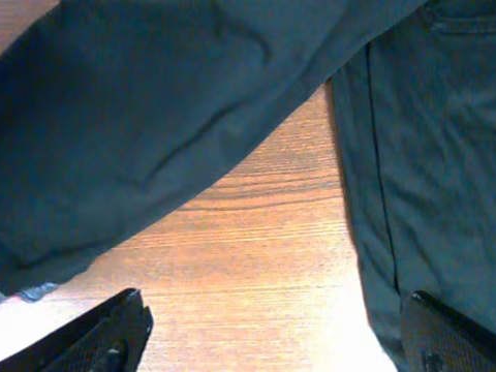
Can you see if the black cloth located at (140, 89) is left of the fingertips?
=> yep
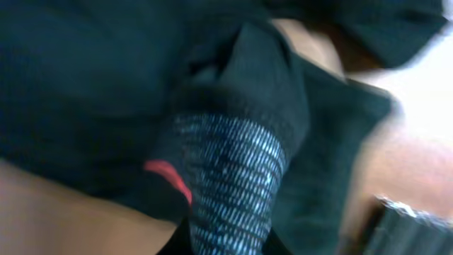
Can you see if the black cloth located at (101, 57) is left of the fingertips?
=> yep
